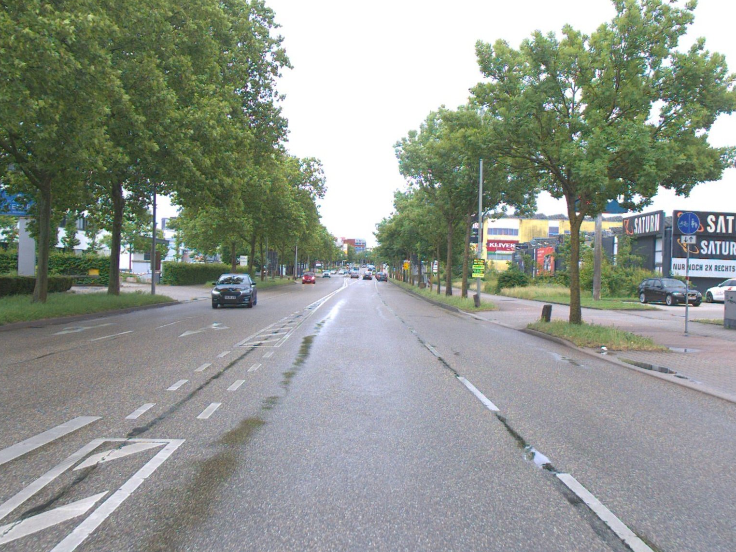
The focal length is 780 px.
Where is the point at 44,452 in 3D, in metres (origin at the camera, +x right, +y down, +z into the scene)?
(-2.74, 1.43, 6.62)

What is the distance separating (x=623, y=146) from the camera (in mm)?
17460

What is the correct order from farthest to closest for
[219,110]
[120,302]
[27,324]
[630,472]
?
1. [120,302]
2. [219,110]
3. [27,324]
4. [630,472]

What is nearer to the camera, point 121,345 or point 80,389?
point 80,389

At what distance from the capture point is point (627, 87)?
1878 cm

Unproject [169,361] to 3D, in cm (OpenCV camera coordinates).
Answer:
(-341, 140, 1345)

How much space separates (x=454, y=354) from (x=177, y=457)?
31.3ft

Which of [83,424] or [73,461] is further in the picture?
[83,424]

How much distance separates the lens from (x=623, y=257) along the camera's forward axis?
54.1 metres

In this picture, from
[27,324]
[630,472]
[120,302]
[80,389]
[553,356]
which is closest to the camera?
[630,472]

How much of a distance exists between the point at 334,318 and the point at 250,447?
1909 centimetres

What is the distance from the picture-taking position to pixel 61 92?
725 inches

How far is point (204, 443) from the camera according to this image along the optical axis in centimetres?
696

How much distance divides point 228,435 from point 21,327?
16107 mm

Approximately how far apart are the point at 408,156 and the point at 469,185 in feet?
11.7

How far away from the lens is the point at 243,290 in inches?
1339

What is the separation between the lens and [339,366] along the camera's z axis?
12876mm

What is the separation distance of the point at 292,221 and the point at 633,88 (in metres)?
47.7

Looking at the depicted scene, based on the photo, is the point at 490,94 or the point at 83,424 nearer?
the point at 83,424

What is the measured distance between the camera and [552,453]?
22.6ft

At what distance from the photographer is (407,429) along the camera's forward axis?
7.84 metres

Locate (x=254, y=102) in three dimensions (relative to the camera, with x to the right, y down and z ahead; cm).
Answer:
(-493, -718, 3381)

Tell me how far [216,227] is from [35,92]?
136 feet
